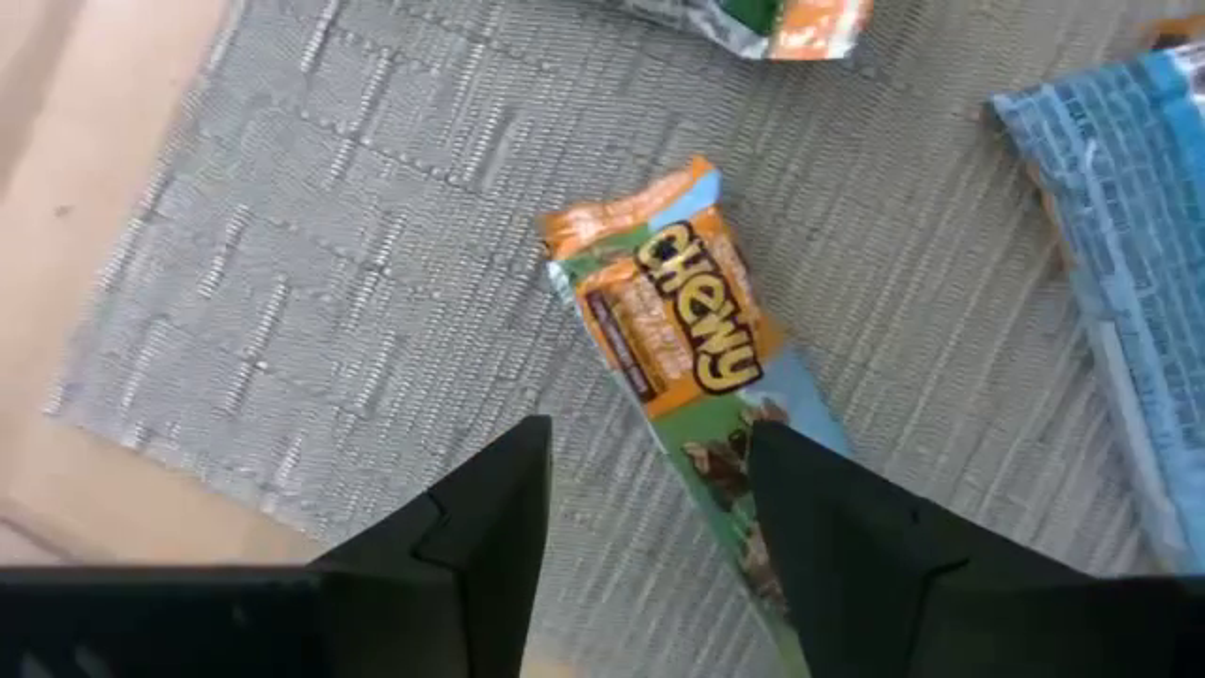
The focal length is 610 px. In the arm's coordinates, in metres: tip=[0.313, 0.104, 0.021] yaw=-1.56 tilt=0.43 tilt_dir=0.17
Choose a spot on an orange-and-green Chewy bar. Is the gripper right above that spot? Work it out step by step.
Orange-and-green Chewy bar: pixel (680, 358)
Going straight down, the gripper lands at: (662, 445)
Gap right in the picture ~ 0.003 m
Gap up in the picture ~ 0.017 m
Picture right, in the arm's axes = (cos(yaw), sin(yaw)) = (cos(-1.56), sin(-1.56)) = (0.011, -1.000)
Picture up, in the arm's axes = (-sin(yaw), cos(yaw)) = (1.000, 0.011)
Move = gap right * picture right + gap up * picture up = 0.003 * (0.011, -1.000) + 0.017 * (1.000, 0.011) = (0.017, -0.003) m
Goal = tip + move = (0.313, 0.104) + (0.017, -0.003) = (0.330, 0.101) m
Distance to move = sqrt(0.017**2 + (-0.003)**2) = 0.017 m
Lined up (within 0.02 m)? 0.017 < 0.02, so yes
